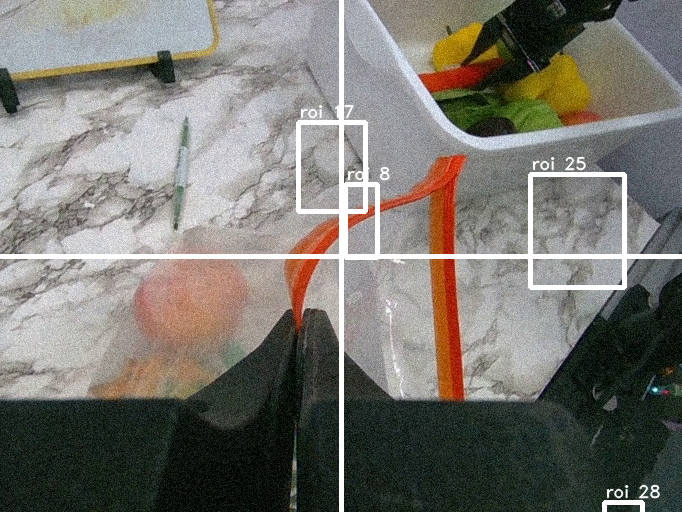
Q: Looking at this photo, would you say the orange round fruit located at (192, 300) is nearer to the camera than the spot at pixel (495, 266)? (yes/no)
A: yes
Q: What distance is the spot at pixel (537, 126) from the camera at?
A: around 0.536 m
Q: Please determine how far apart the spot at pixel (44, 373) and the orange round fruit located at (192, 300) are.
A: around 0.116 m
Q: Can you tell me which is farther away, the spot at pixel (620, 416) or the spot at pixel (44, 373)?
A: the spot at pixel (620, 416)
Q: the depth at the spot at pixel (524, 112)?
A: around 0.548 m
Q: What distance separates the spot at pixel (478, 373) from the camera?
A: around 0.452 m
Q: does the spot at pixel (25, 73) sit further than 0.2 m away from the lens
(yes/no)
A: yes
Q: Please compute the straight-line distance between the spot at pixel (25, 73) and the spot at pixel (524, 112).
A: around 0.519 m
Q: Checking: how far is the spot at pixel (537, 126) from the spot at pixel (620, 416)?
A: around 0.326 m
